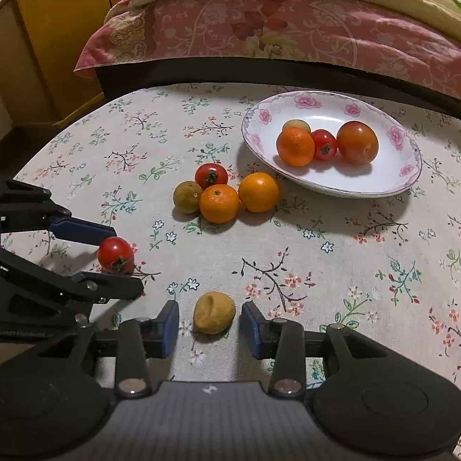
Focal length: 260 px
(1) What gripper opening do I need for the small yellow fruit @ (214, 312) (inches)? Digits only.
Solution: 0.9
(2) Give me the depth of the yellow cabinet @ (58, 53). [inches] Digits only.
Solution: 21.9
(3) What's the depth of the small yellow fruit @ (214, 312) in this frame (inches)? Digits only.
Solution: 5.4
